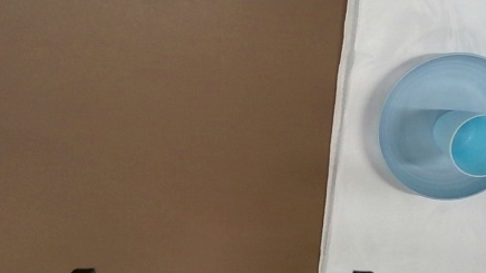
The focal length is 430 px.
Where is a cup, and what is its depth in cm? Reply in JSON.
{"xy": [478, 142], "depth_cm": 56.1}
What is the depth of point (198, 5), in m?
0.579
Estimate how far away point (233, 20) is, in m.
0.581
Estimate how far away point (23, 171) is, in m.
0.639
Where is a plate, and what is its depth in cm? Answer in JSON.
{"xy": [466, 83], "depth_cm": 57.5}
